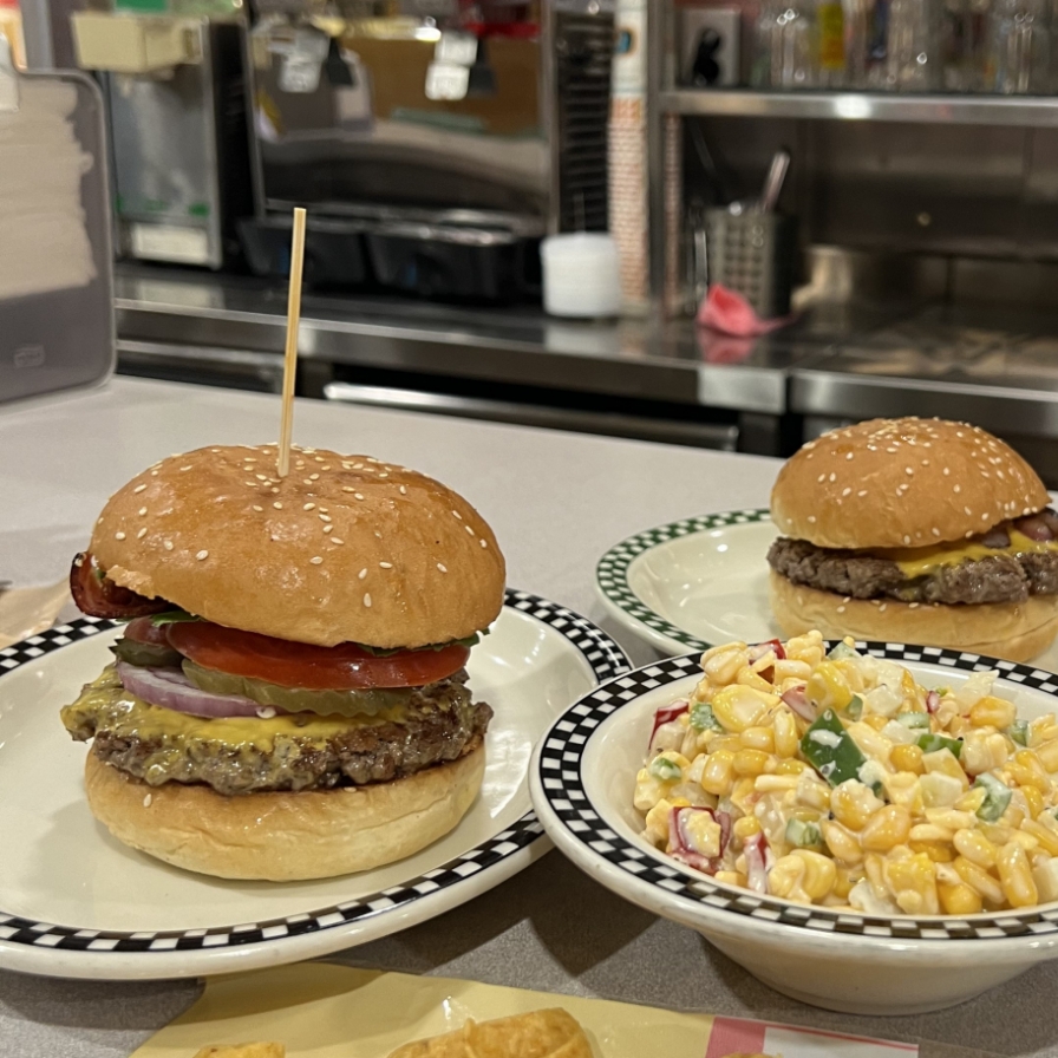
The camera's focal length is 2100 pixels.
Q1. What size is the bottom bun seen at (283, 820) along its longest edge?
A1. Around 9.8 cm.

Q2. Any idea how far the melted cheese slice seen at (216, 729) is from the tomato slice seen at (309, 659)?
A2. Around 3.3 cm.

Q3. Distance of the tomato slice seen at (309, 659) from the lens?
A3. Around 57.9 cm.

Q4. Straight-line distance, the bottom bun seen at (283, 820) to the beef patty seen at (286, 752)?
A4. Around 1.9 cm.

